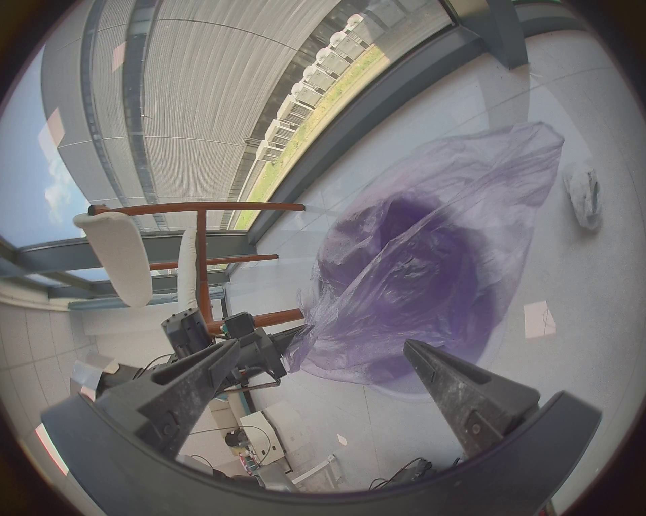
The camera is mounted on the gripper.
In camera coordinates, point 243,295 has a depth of 164.6 cm.
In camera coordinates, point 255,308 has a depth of 135.3 cm.
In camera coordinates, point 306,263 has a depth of 70.3 cm.
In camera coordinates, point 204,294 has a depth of 42.1 cm.
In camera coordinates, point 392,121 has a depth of 35.6 cm.
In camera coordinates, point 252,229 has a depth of 109.2 cm.
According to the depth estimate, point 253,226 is 106.6 cm from the camera.
